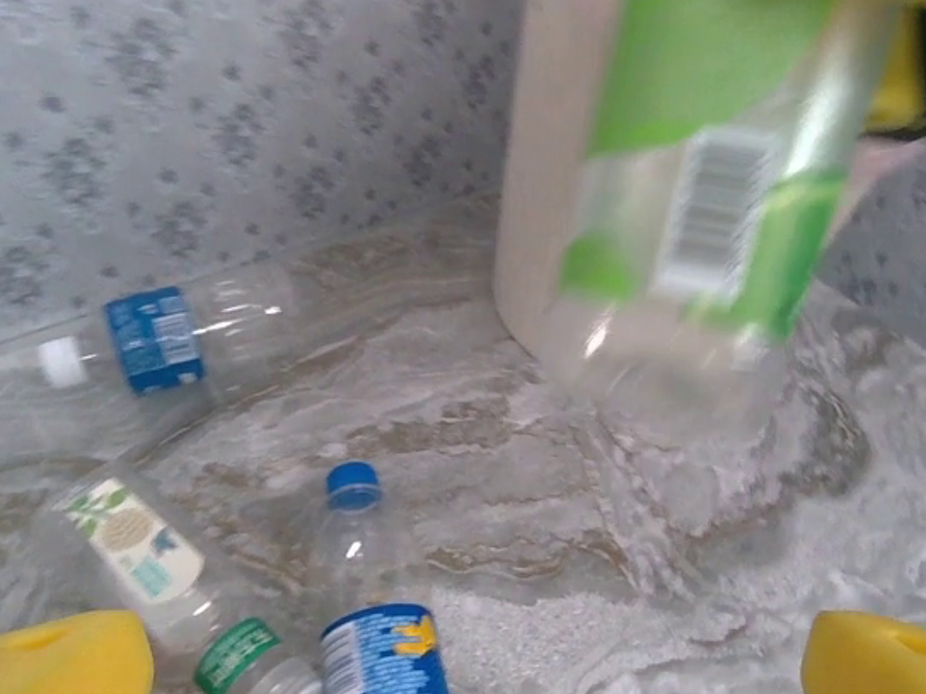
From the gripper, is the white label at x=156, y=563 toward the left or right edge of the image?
left
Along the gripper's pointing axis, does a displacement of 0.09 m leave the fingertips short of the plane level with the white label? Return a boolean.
True
